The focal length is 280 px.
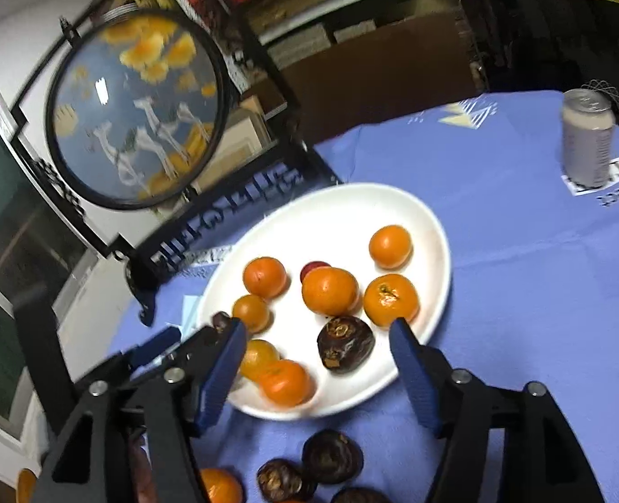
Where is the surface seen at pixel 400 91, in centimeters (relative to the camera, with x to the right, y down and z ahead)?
(32.2, -57.0, 82.9)

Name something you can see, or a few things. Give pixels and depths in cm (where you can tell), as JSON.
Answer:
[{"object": "plate", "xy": [407, 198], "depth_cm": 24.7}, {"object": "drink can", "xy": [587, 140]}, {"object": "orange", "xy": [287, 382], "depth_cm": 17.7}]

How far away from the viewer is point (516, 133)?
26.7cm

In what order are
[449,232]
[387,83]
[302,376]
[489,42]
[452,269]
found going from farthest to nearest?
[387,83]
[489,42]
[449,232]
[452,269]
[302,376]

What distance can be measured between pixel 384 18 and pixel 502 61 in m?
0.441

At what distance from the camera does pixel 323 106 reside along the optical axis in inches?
38.11

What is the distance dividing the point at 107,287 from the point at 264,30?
4.273 feet

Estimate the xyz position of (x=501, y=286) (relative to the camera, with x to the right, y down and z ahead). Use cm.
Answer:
(15.0, 2.8, 17.7)

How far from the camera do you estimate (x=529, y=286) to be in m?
0.162

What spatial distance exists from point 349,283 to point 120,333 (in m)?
0.474

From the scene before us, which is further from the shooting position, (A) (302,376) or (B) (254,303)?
(B) (254,303)

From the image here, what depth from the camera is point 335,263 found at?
279mm

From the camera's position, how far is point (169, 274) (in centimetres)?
44.8

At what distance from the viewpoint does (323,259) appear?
0.292 m

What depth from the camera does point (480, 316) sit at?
6.83 inches

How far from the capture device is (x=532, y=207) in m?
0.200

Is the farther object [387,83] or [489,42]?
[387,83]

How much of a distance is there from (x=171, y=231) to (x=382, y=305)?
1.160 feet
